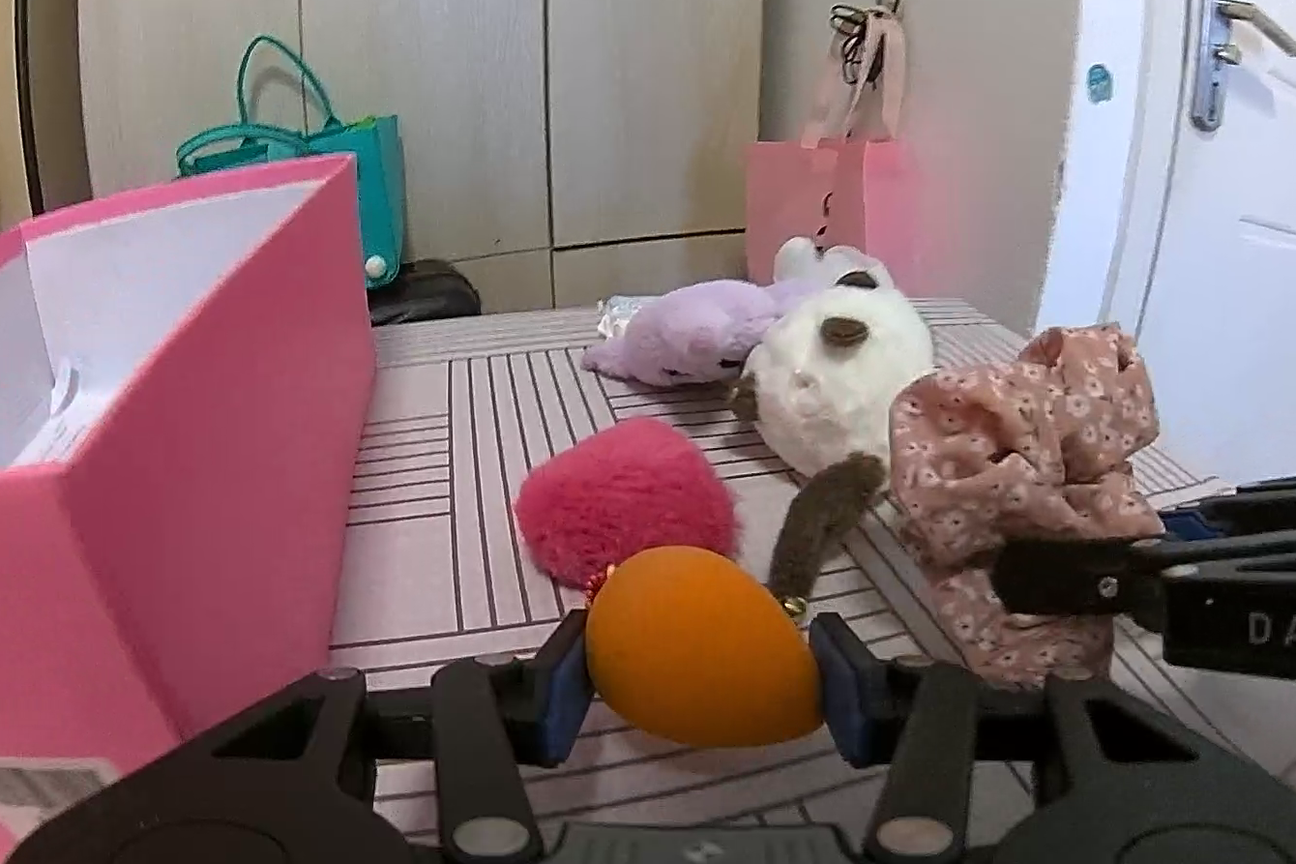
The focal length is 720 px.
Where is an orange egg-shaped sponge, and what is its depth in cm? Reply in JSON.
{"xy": [697, 654], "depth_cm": 12.8}
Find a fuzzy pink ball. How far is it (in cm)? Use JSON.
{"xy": [633, 488], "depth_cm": 20.2}
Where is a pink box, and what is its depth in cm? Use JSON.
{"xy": [144, 378], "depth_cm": 8.6}
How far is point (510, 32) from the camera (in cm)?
87.3
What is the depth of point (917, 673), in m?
0.10
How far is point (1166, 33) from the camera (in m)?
0.49
